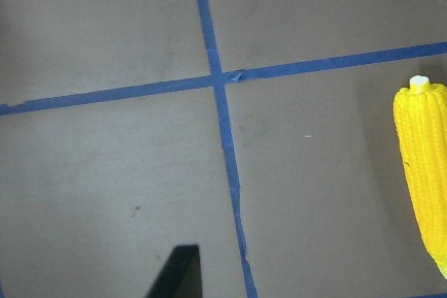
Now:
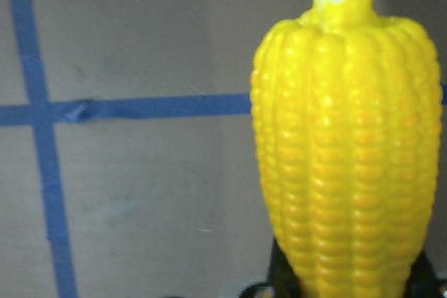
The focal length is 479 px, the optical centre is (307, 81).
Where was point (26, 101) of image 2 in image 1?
[210, 73]
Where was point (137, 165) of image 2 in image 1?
[270, 103]
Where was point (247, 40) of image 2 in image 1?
[325, 29]
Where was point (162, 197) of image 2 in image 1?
[284, 120]
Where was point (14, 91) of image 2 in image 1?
[203, 68]
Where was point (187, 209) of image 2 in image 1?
[298, 126]
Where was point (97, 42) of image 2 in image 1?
[245, 38]
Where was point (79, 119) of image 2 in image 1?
[238, 80]
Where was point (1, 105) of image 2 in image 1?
[196, 76]
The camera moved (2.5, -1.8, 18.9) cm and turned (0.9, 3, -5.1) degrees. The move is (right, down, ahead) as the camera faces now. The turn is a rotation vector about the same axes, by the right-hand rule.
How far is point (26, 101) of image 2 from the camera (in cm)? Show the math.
In image 1: (210, 73)
Lens distortion: small
Corrected for the turn = (210, 73) rotated by (-0.9, -3, 5.1) degrees = (184, 71)
Parallax in x = 184 − 26 = 158 px
Pixels from centre = 184 − 307 = -123 px
Depth = (focal length × move right − pixels from centre × move ahead) ÷ parallax = (479 × 2.5 − (-123) × 18.9) ÷ 158 = (1197.5 − (-2324.7)) ÷ 158 = 3522.2 ÷ 158 = 22.3 cm
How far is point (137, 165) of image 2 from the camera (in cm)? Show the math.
In image 1: (270, 103)
Lens distortion: small
Corrected for the turn = (270, 103) rotated by (-0.9, -3, 5.1) degrees = (242, 106)
Parallax in x = 242 − 137 = 105 px
Pixels from centre = 242 − 307 = -65 px
Depth = (focal length × move right − pixels from centre × move ahead) ÷ parallax = (479 × 2.5 − (-65) × 18.9) ÷ 105 = (1197.5 − (-1228.5)) ÷ 105 = 2426 ÷ 105 = 23.1 cm
